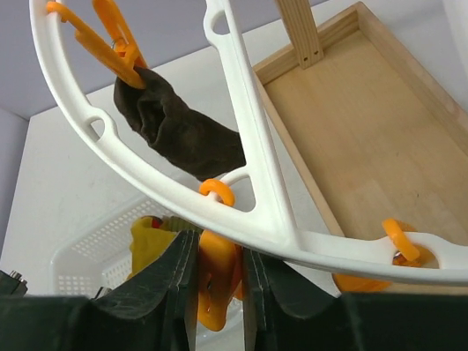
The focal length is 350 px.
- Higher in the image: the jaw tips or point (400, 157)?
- In the image, point (400, 157) appears higher than the jaw tips.
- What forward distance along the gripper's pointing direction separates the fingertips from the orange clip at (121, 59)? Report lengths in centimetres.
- 9.3 centimetres or so.
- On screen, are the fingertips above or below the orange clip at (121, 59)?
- The fingertips appear below the orange clip at (121, 59) in the shot.
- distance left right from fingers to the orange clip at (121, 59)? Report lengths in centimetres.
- Probably 5.2 centimetres to the left.
